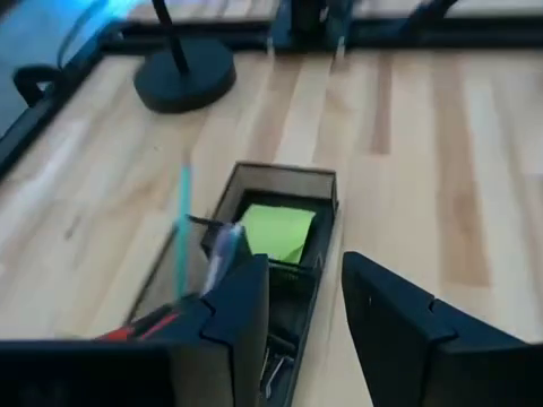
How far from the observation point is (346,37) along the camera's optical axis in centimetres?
55.4

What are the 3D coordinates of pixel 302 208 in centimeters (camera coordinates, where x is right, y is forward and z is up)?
(3.2, 37.8, -0.5)

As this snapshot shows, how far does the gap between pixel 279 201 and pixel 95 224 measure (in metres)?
0.215

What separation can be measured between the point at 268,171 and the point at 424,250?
0.559ft

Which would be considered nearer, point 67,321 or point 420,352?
point 420,352

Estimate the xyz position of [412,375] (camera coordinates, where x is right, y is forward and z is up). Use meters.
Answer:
(0.025, 0.064, -0.030)

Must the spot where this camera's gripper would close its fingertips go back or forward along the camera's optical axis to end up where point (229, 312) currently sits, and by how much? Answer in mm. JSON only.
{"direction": "back", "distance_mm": 40}

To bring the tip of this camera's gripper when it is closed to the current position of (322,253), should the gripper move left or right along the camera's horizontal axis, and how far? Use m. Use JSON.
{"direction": "right", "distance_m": 0.038}

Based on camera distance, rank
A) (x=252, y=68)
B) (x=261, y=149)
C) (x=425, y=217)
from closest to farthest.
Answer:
(x=425, y=217)
(x=261, y=149)
(x=252, y=68)

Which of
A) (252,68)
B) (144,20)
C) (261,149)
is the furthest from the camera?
(144,20)

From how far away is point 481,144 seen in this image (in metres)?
0.414

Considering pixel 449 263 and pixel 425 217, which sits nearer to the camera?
pixel 449 263

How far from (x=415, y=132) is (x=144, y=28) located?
20.47 inches

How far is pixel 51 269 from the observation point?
389 mm

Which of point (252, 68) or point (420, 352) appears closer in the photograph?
point (420, 352)

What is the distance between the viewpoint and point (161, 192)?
0.437 m

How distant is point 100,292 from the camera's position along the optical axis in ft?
1.196

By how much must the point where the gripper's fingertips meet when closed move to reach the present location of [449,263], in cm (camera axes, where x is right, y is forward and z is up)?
(15.2, 22.2, -3.5)

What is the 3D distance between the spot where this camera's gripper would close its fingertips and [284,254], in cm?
22.7

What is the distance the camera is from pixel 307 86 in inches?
20.71

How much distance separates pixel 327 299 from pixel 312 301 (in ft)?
0.074

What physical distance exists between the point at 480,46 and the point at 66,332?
2.064 feet

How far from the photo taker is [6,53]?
105.03 inches

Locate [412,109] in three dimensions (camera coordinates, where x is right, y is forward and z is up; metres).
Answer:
(0.180, 0.466, 0.121)

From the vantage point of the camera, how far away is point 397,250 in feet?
1.140

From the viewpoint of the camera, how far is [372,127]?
17.96 inches

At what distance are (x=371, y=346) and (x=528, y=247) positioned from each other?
1.074 ft
